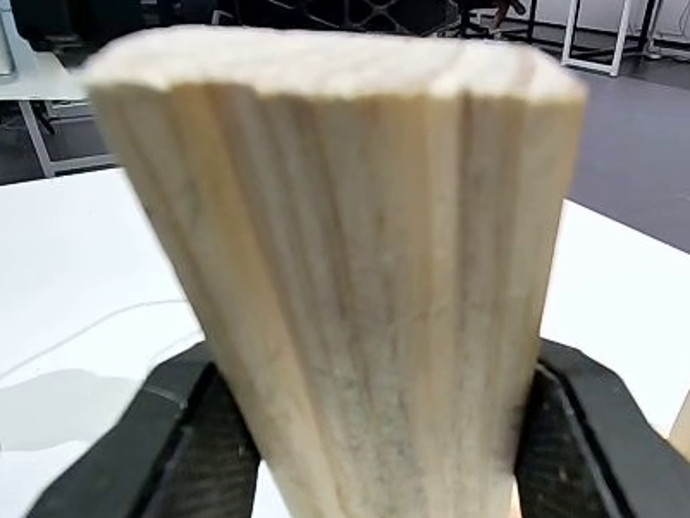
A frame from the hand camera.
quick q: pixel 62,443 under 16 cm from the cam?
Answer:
No
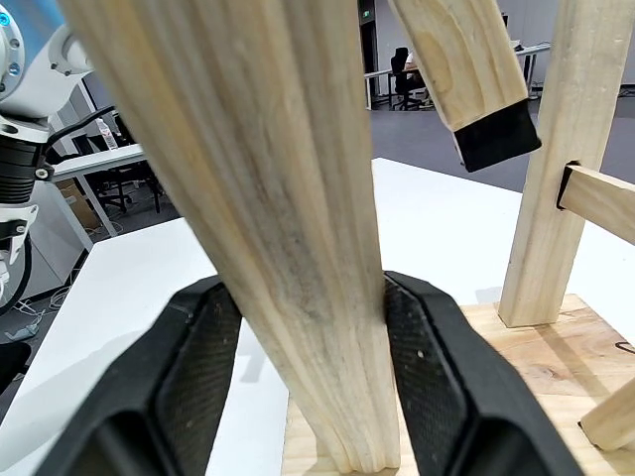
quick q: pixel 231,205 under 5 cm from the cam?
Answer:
No
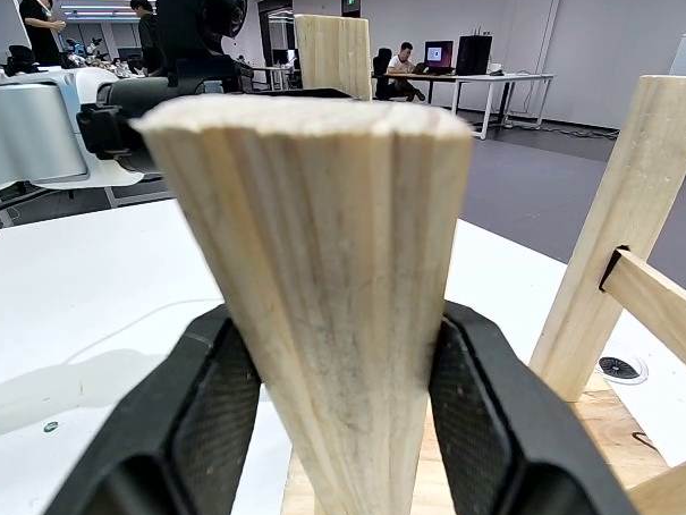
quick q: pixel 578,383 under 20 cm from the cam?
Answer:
No
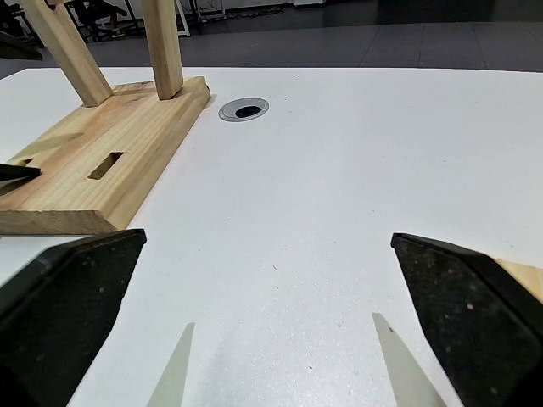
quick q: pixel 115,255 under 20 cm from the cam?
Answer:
Yes
